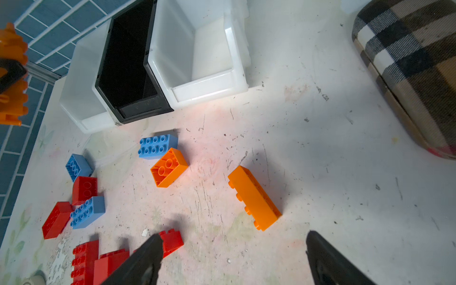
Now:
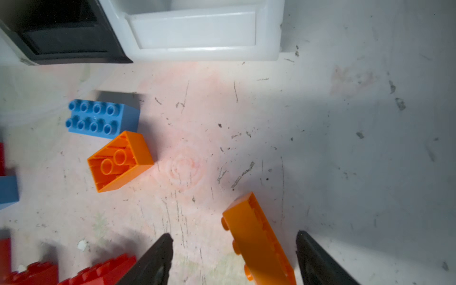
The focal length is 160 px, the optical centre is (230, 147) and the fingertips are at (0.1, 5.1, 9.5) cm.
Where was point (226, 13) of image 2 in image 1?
[218, 76]
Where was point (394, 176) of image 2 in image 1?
[331, 138]
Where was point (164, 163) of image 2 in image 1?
[194, 165]
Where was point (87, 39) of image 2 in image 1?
[151, 103]
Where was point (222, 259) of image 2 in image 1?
[235, 219]
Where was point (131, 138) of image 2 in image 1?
[175, 151]
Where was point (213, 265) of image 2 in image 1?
[230, 225]
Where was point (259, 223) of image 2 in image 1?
[252, 182]
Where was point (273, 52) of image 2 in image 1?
[244, 88]
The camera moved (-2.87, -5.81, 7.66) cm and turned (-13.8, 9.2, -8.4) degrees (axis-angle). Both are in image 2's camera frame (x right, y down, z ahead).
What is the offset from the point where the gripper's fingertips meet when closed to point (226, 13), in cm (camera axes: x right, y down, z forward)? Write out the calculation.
Match in image 1: (218, 76)
Lens distortion: small
Without the rotation = (218, 76) rotated by (13.8, -9.2, 8.4) degrees = (203, 18)
Shift in x = 203 − 226 = -23 px
Pixels from centre = 203 − 230 = -27 px
Depth = (focal length × move right − pixels from centre × move ahead) / shift = (160 × (-2.87) − (-27) × 7.66) / (-23) = (-459.2 − (-206.82)) / (-23) = -252.38 / (-23) = 11.0 cm
Right of the camera ≈ -0.2 cm
Down from the camera ≈ -8.6 cm
From the fingertips = (right, down, depth) − fingertips = (-0.2, -8.6, 11.0) − (0.1, 5.1, 9.5) = (-0.3, -13.7, 1.5) cm
Between the fingers? no
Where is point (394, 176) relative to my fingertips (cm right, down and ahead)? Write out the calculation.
Match in image 1: (331, 138)
Lens distortion: small
Without the rotation = (331, 138) rotated by (13.8, -9.2, 8.4) degrees = (304, 113)
Shift in x = 304 − 394 = -90 px
Pixels from centre = 304 − 230 = 74 px
Depth = (focal length × move right − pixels from centre × move ahead) / shift = (160 × (-2.87) − 74 × 7.66) / (-90) = (-459.2 − 566.84) / (-90) = -1026.04 / (-90) = 11.4 cm
Right of the camera ≈ 11.7 cm
Down from the camera ≈ 1.9 cm
From the fingertips = (right, down, depth) − fingertips = (11.7, 1.9, 11.4) − (0.1, 5.1, 9.5) = (11.6, -3.2, 1.9) cm
Between the fingers? no
